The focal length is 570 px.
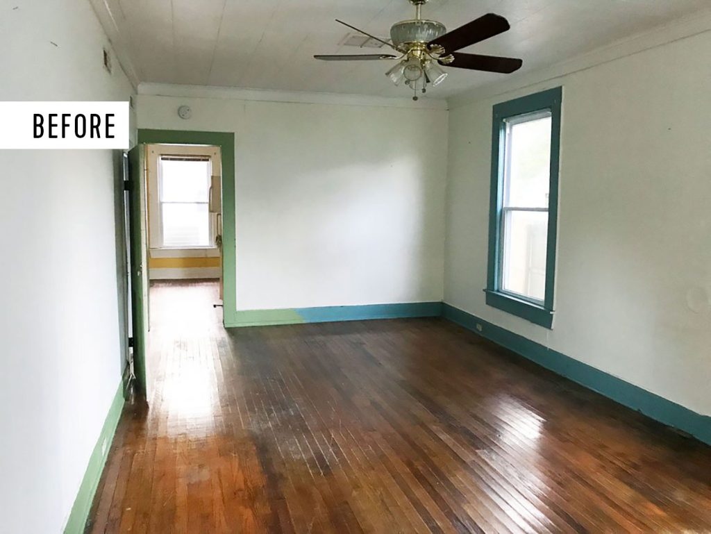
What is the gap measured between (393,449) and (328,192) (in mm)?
3819

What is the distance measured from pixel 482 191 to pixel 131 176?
11.9 ft

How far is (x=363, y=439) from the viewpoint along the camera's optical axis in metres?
3.59

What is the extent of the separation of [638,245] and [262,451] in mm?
2988

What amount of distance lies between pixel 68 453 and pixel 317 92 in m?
4.87

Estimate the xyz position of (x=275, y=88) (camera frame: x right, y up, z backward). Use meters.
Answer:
(-0.87, 1.95, -6.19)

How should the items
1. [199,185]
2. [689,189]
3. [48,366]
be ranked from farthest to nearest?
[199,185], [689,189], [48,366]

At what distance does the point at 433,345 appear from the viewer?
584 cm

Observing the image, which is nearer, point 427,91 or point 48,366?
point 48,366

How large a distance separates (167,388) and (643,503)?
133 inches

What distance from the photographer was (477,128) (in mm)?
6270

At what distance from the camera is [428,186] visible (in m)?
7.01

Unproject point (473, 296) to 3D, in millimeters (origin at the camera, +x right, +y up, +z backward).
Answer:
(1350, -333, -6461)

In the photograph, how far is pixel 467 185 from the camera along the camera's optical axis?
21.5 feet

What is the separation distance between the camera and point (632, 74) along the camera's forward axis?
4117 mm

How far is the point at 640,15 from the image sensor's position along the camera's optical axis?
3596mm

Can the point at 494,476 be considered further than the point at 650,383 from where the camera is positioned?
No

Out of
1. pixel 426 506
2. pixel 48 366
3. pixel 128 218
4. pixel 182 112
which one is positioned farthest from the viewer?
pixel 182 112

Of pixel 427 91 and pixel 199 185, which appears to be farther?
pixel 199 185

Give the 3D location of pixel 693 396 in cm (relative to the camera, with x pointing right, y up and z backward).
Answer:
(220, -84, -368)

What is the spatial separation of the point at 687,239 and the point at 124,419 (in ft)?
13.0

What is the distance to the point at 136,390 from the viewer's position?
14.6ft

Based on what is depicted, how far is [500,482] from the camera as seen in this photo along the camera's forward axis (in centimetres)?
307
